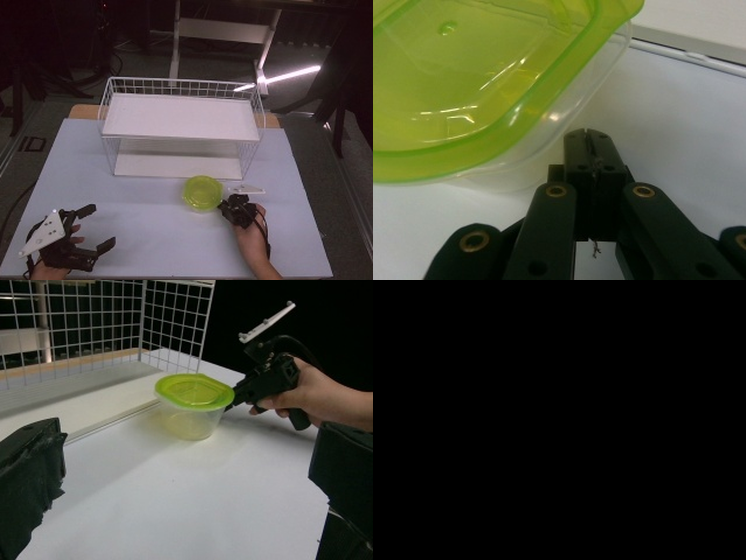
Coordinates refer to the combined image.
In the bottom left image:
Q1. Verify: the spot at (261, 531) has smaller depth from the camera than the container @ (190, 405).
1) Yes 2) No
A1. 1

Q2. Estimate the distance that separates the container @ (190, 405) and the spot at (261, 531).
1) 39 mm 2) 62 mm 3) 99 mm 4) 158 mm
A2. 4

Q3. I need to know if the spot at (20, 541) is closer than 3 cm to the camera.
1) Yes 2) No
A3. 2

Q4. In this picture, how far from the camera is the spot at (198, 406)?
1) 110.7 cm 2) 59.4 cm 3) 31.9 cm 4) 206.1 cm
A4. 3

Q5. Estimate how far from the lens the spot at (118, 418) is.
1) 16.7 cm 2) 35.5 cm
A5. 2

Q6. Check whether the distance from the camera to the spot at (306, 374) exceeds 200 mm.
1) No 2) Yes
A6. 2

